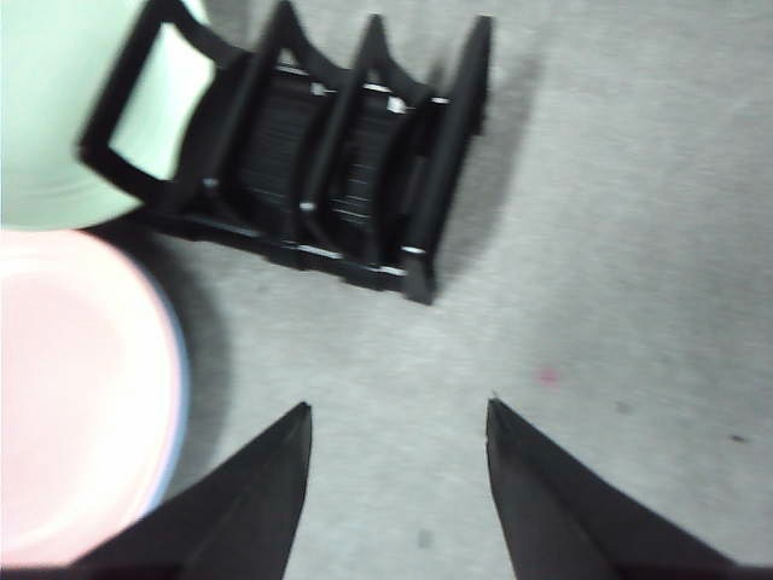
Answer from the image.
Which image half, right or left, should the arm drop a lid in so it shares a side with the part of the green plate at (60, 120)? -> left
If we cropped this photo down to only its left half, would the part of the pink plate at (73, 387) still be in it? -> yes
